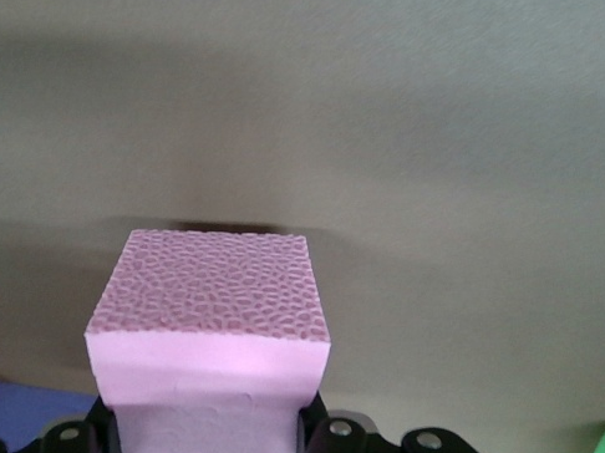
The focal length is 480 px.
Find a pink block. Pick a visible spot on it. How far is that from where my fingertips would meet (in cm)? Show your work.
Where the fingertips would meet: at (212, 385), depth ≈ 16.4 cm
Pink block: at (209, 339), depth ≈ 11.6 cm
Ahead = object depth - fingertip depth = 11.6 - 16.4 = -4.8 cm
Right of the fingertips ≈ 0.2 cm
Down from the fingertips ≈ -2.9 cm
Straight-line distance = √(ahead² + right² + down²) = √((-4.8)² + 0.2² + (-2.9)²) = 5.6 cm
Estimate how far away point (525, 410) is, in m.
0.214
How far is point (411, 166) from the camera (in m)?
0.177
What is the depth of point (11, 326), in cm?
20.7
